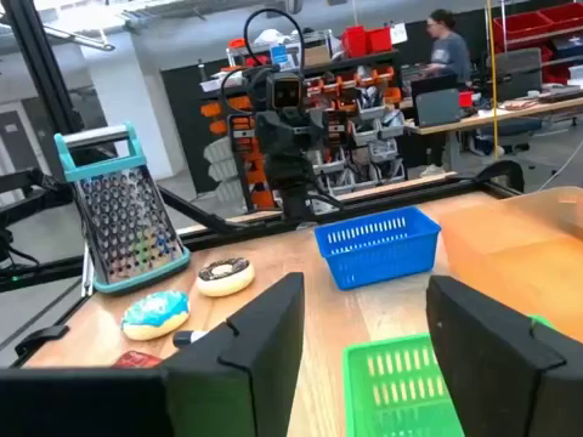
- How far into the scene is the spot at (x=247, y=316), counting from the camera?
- Around 7.8 cm
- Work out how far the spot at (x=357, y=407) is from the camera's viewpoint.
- Around 26.5 cm
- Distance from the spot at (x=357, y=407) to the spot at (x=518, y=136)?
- Around 376.3 cm
